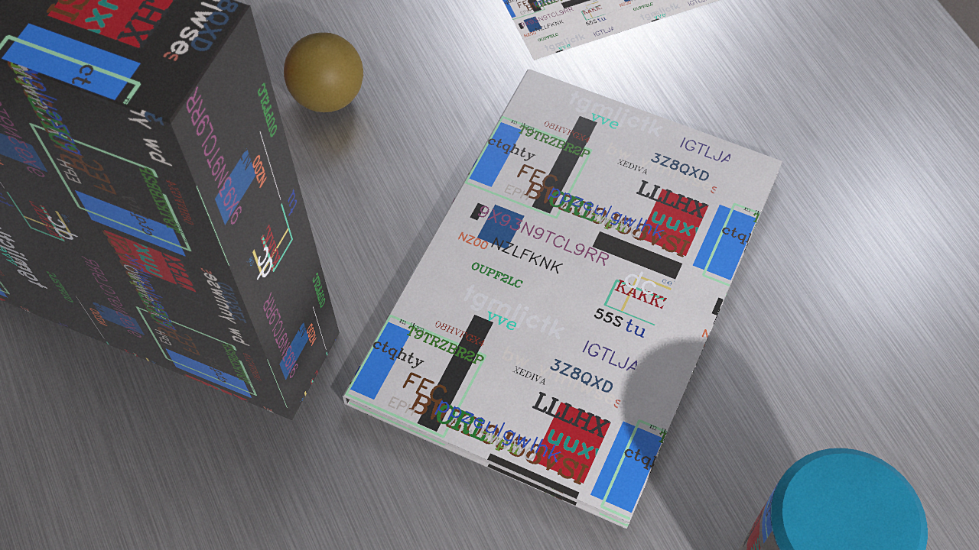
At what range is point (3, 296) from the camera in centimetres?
70.4

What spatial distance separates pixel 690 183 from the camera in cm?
73.3

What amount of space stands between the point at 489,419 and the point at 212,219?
22.8 centimetres

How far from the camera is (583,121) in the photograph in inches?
29.72

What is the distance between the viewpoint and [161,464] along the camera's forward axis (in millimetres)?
666

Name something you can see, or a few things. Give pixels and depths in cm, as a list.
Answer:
- book (567,295): 69.8 cm

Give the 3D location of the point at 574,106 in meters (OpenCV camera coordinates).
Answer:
(0.052, -0.104, 0.760)

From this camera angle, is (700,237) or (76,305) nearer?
(76,305)

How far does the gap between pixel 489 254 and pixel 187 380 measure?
18.4cm

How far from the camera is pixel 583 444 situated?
0.655m

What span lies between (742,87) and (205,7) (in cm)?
42.0

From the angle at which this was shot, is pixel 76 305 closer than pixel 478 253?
Yes

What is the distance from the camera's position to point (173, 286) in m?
0.573

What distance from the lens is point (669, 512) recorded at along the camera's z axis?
650 mm

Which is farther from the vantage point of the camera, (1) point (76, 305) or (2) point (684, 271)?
(2) point (684, 271)

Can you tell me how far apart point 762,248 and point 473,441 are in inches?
8.26

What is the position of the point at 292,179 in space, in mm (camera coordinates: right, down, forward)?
(-88, -43, 555)

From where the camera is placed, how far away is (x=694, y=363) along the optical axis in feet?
2.221
